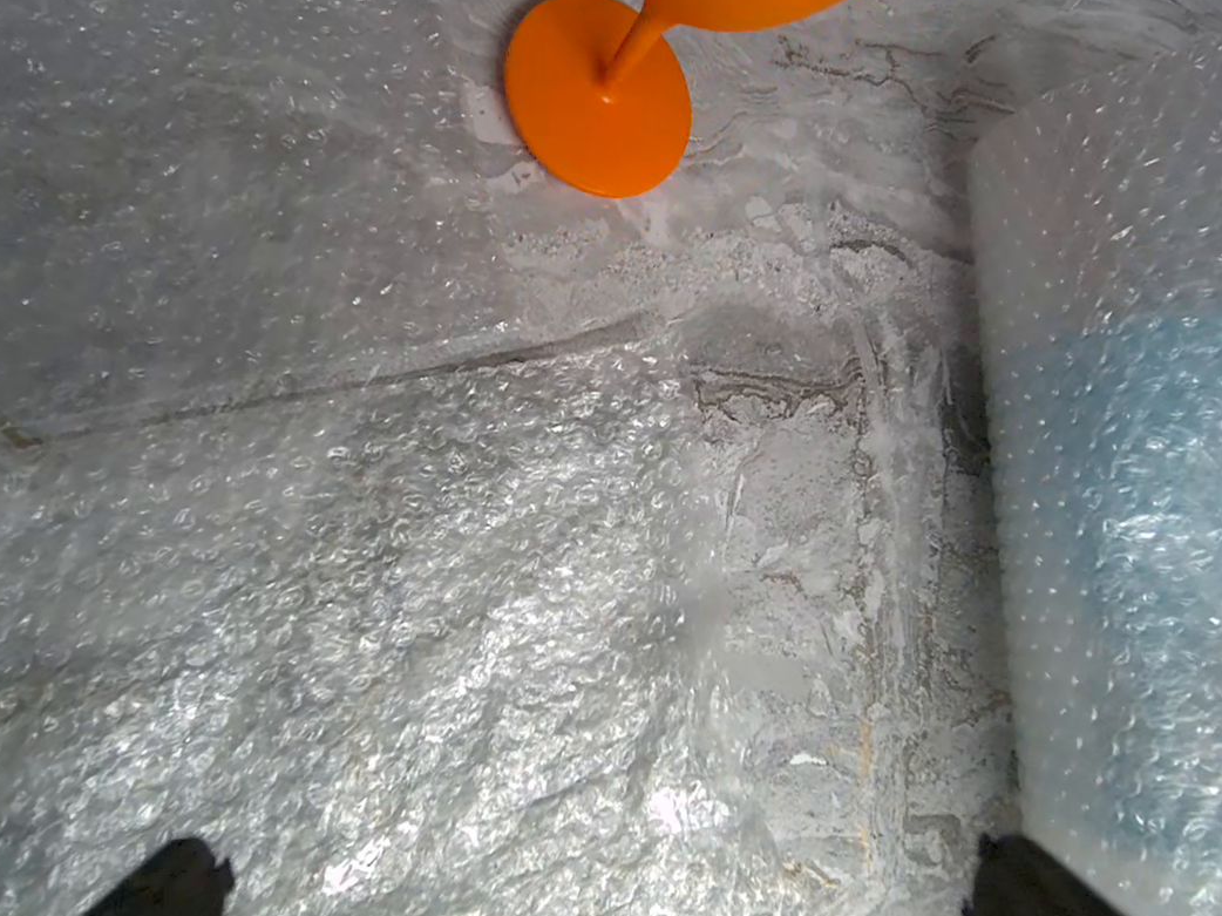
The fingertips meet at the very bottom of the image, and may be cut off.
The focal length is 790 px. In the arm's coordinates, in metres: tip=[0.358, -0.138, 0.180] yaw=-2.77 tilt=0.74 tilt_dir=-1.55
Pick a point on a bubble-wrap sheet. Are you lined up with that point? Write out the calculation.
Bubble-wrap sheet: at (1166, 632)
Where the gripper would land if lowered vertically: (451, 734)
Offset right in the picture ~ 0.220 m
Offset up in the picture ~ 0.029 m
Picture right, in the arm's axes = (cos(yaw), sin(yaw)) = (cos(-2.77), sin(-2.77)) = (-0.932, -0.363)
Picture up, in the arm's axes = (-sin(yaw), cos(yaw)) = (0.363, -0.932)
Move = offset right * picture right + offset up * picture up = 0.220 * (-0.932, -0.363) + 0.029 * (0.363, -0.932) = (-0.195, -0.107) m
New position = tip + move = (0.358, -0.138) + (-0.195, -0.107) = (0.163, -0.245) m
Length of the move = sqrt((-0.195)**2 + (-0.107)**2) = 0.222 m
Lined up (within 0.02 m)? 0.222 >= 0.02, so no
